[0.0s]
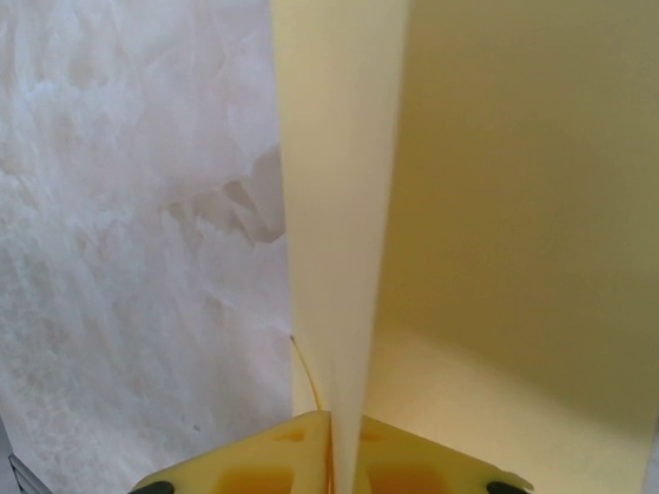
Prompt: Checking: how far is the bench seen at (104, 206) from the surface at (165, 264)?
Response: 4.7 centimeters

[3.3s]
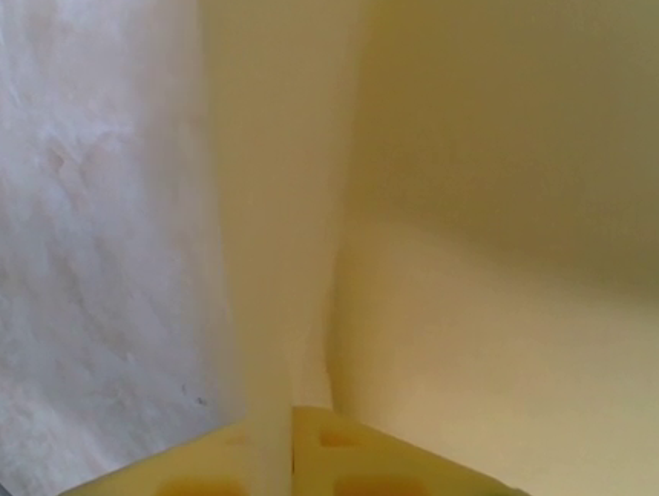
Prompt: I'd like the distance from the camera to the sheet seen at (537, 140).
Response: 10.8 centimeters

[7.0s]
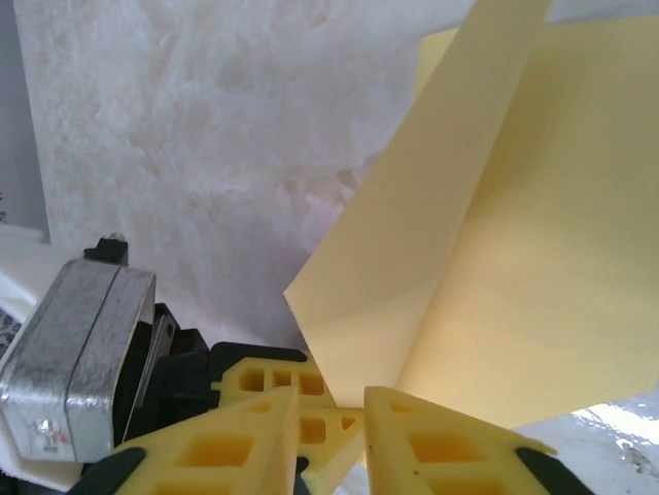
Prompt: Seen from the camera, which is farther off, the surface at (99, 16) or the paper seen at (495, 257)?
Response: The surface at (99, 16)

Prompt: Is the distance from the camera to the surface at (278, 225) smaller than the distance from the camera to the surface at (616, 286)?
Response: No

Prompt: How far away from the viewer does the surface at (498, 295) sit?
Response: 14.3 centimeters

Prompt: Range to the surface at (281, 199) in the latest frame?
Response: 20.9 centimeters

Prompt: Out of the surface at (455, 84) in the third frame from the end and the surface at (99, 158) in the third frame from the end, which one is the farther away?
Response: The surface at (99, 158) in the third frame from the end

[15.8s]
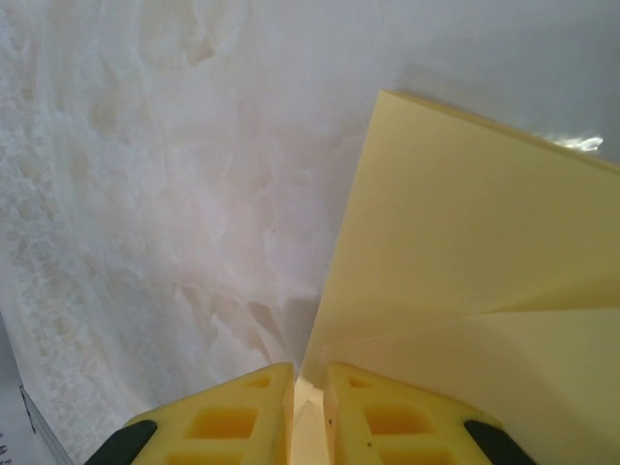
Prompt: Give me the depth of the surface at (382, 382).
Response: 7.7 centimeters

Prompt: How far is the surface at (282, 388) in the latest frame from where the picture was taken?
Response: 7.5 centimeters

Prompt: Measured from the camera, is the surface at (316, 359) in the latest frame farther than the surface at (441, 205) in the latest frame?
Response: Yes

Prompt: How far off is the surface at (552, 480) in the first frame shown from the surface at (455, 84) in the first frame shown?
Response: 8.6 centimeters

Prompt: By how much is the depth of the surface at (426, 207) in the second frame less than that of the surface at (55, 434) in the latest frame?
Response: 28.1 centimeters

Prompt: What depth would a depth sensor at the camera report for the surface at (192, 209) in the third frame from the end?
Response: 18.1 centimeters

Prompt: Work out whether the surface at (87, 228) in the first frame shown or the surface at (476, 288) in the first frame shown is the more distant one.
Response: The surface at (87, 228) in the first frame shown

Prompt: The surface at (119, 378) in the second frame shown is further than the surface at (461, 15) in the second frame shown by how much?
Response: 14.2 centimeters

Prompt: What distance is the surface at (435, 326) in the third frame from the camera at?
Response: 16.1 centimeters

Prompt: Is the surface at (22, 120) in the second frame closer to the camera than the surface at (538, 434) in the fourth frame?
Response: No

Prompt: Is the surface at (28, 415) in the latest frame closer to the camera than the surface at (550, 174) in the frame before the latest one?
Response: No

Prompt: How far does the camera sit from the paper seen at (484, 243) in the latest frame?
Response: 5.8 centimeters

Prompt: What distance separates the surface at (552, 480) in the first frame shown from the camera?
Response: 9.9 centimeters

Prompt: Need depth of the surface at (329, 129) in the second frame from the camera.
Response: 13.7 centimeters

